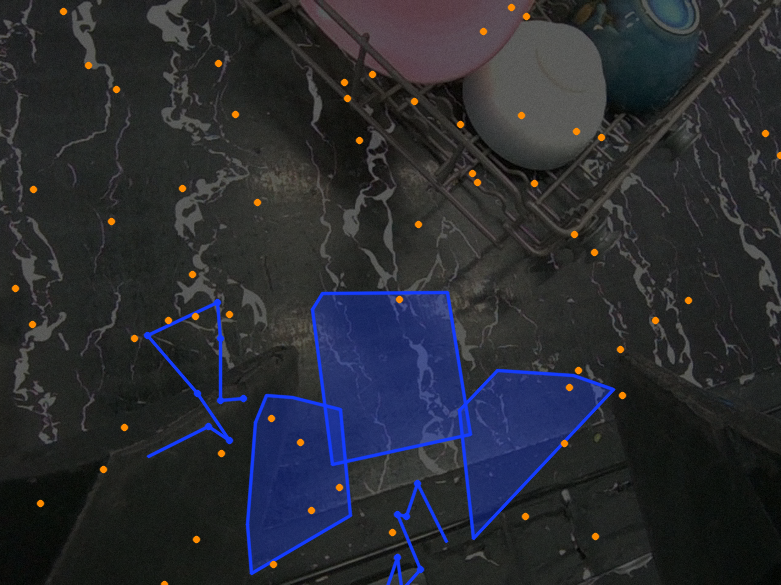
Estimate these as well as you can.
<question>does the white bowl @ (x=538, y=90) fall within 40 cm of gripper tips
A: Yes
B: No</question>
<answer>A</answer>
